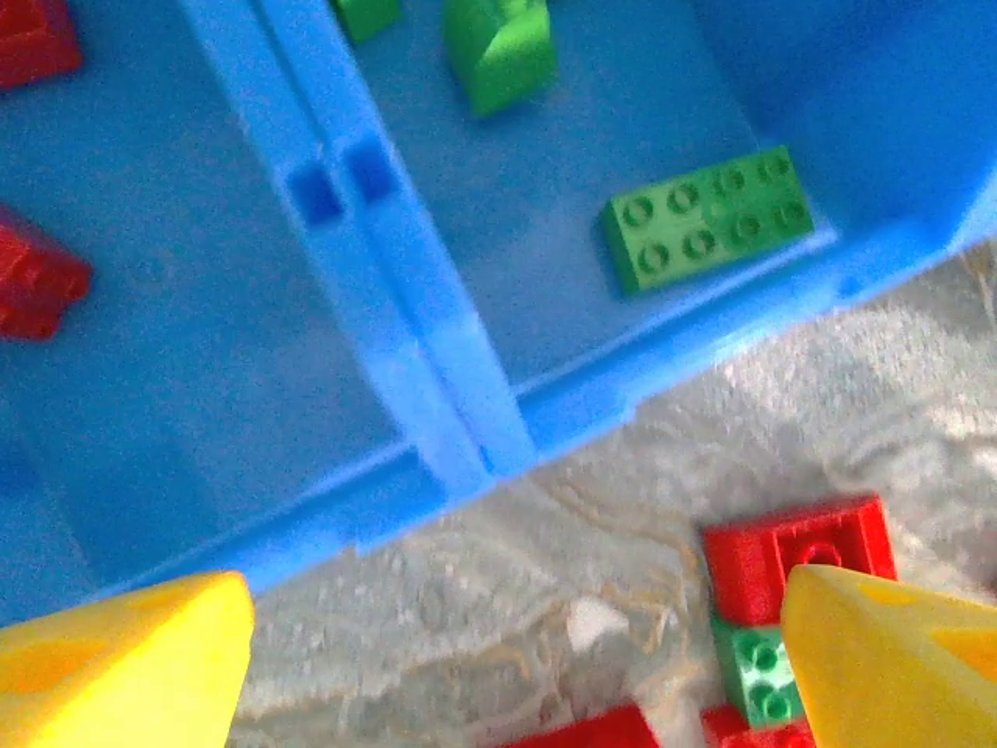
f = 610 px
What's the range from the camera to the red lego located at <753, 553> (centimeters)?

The camera is 20.1 centimeters from the red lego located at <753, 553>.

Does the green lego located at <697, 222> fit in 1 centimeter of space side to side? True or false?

false

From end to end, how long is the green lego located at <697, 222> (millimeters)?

That's around 66 millimeters.

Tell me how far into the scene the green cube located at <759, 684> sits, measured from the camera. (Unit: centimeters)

Roughly 19.9 centimeters.

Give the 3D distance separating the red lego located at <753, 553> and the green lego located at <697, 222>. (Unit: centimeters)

Best guess: 11.1 centimeters.

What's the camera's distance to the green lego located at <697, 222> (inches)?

Estimated at 7.9 inches.

